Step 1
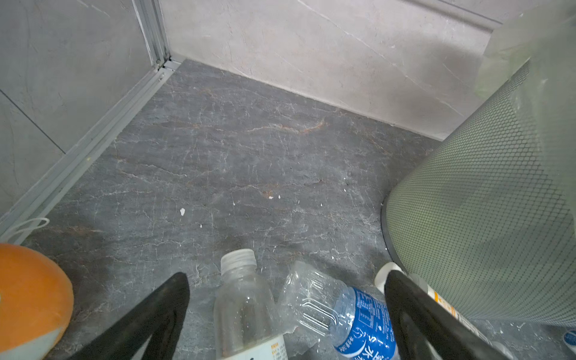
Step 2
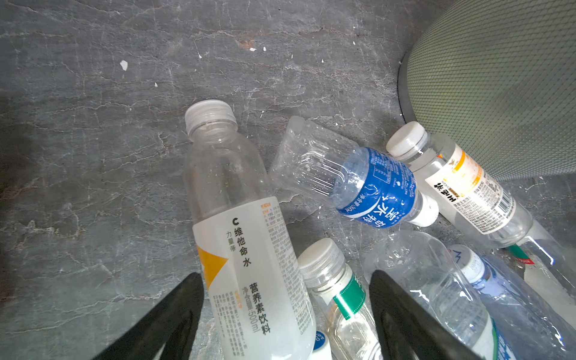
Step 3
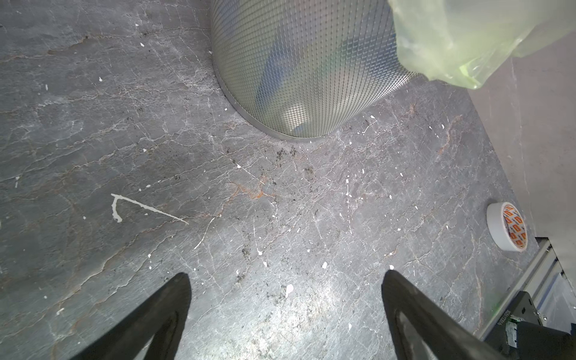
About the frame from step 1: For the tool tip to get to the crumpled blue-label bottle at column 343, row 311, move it 5.9 centimetres right, 13.0 centimetres down and 6.5 centimetres forward.
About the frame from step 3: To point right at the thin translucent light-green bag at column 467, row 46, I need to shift 9.3 centimetres right and 9.4 centimetres up.
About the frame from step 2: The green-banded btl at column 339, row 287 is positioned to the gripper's right.
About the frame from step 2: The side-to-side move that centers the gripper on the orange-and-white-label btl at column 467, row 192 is 17.7 centimetres right.
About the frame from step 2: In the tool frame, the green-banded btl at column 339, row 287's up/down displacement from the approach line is 5.9 centimetres down.
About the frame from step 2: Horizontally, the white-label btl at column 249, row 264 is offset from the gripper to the left.
